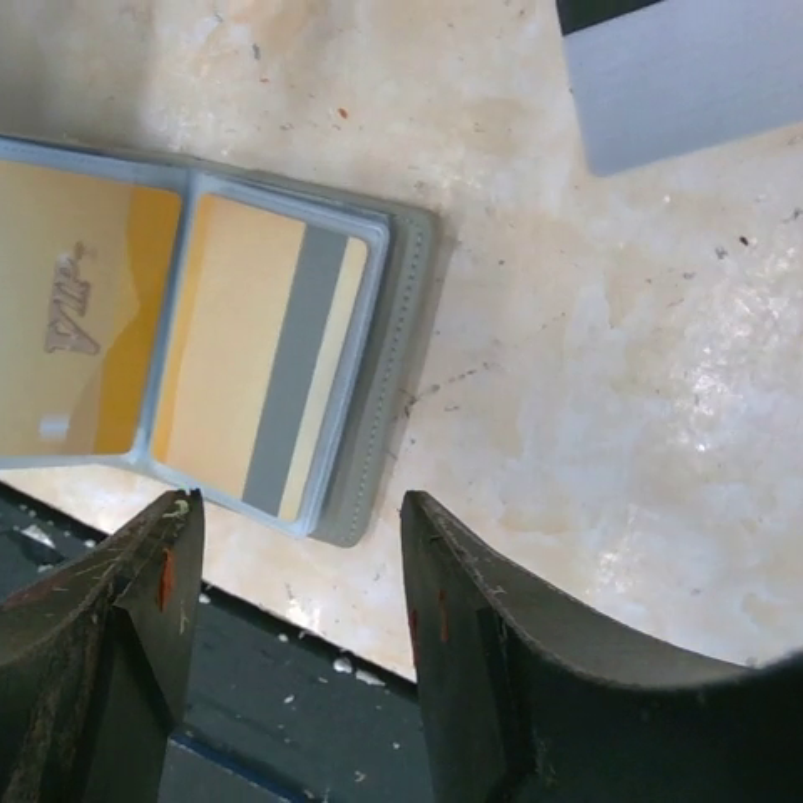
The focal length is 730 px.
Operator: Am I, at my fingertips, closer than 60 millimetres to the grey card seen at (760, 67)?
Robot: No
